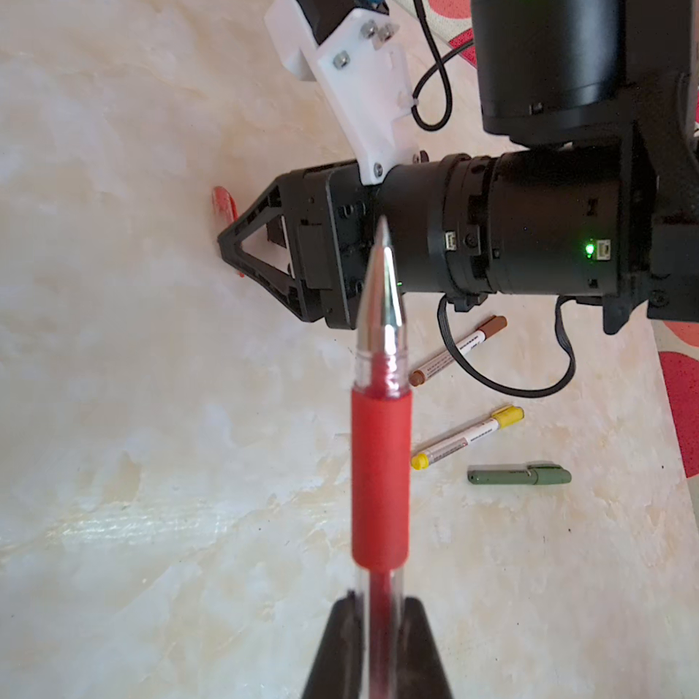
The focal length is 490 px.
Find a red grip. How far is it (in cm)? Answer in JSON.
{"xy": [382, 418], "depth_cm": 8.0}
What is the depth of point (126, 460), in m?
0.23
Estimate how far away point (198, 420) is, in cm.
25.6
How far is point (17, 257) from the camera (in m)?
0.22
